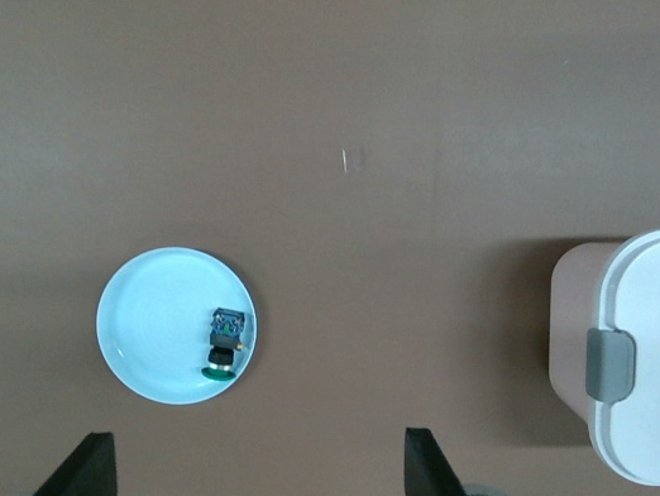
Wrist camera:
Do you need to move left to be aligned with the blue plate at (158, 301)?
Yes.
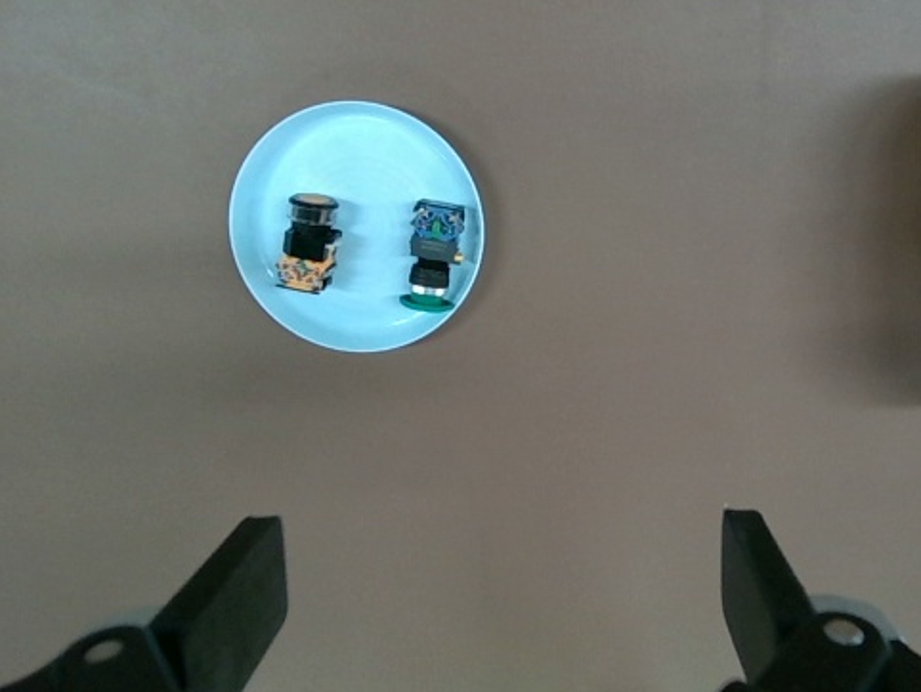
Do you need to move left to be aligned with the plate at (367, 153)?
Yes.
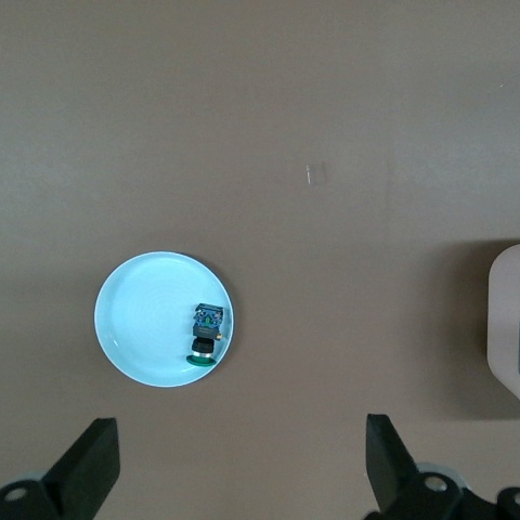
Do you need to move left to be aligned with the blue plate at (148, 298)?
Yes.
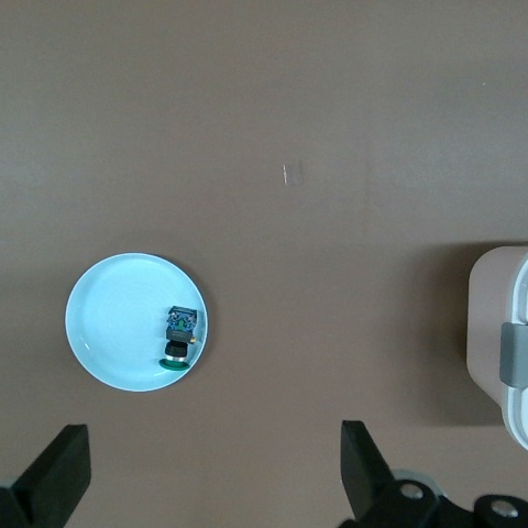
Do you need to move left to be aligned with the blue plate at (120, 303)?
Yes.
